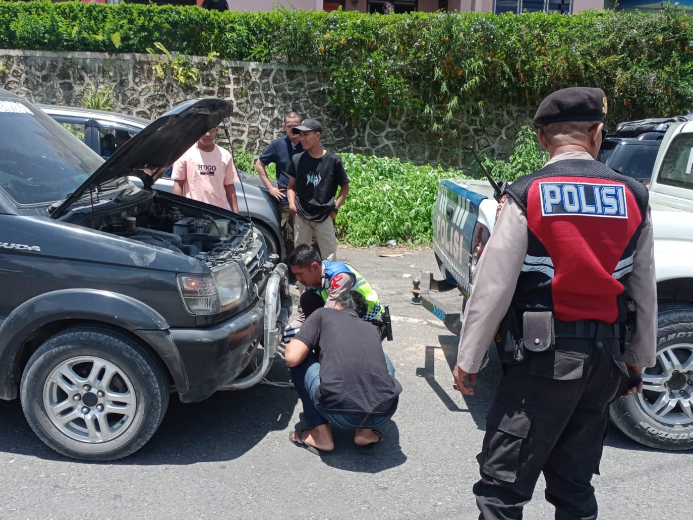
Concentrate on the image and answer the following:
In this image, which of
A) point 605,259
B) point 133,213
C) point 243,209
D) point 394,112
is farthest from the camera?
point 394,112

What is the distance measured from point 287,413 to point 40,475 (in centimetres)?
154

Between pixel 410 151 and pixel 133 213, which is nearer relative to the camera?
pixel 133 213

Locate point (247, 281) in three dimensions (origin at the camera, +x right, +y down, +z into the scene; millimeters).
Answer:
(-599, 131, 4223)

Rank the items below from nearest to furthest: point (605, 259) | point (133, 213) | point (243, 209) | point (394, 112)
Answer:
1. point (605, 259)
2. point (133, 213)
3. point (243, 209)
4. point (394, 112)

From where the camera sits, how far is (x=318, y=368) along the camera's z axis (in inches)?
162

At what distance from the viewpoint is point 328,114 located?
12992mm

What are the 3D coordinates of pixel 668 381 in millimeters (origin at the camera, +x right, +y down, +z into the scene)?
(1908, 721, 4216)

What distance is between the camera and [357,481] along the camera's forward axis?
3781 millimetres

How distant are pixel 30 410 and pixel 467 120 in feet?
35.4

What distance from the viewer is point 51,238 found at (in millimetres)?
3677

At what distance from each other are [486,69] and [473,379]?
10667 mm

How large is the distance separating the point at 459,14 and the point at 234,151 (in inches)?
183

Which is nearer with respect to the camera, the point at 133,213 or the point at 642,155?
the point at 133,213

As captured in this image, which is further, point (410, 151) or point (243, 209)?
point (410, 151)

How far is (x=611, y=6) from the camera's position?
21.4m

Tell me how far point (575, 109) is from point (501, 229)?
534 millimetres

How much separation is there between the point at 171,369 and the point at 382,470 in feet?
4.26

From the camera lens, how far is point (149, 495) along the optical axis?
3.53 m

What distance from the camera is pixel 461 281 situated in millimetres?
4870

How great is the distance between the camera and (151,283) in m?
3.68

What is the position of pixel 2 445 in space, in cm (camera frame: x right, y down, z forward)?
(-198, 107, 397)

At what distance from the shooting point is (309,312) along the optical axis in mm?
4887
